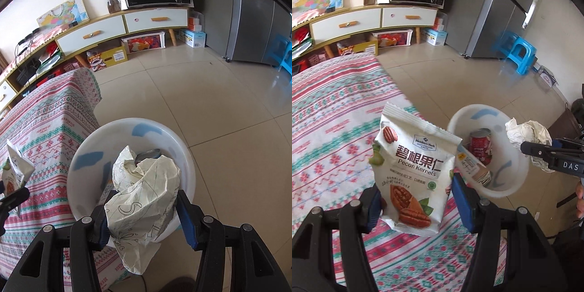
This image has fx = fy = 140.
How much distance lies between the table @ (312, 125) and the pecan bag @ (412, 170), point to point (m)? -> 0.180
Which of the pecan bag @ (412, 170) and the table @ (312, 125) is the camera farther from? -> table
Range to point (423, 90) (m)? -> 0.697
